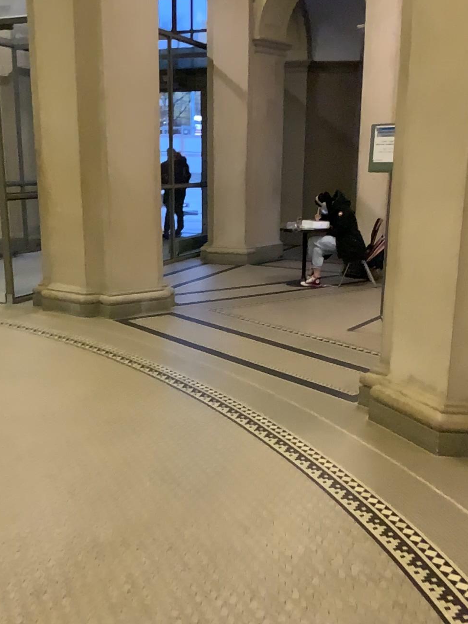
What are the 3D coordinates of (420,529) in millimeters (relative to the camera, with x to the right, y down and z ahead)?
(786, 915, 3179)

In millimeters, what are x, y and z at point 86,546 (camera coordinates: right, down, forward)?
(-594, 947, 3008)

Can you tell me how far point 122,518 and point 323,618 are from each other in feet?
3.57

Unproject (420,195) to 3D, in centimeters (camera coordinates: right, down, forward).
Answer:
(102, -64, 424)

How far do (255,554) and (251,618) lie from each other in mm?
453

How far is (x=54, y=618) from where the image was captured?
251 centimetres

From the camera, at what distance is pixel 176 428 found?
171 inches

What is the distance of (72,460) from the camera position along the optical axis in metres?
3.86

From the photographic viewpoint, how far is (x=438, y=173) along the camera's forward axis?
4030mm

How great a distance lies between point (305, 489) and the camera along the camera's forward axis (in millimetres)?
3576

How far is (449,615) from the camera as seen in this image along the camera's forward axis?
2.56 m

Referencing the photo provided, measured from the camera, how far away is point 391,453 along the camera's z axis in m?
4.01

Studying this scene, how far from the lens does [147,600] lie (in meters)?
2.63

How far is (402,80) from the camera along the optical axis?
442 cm
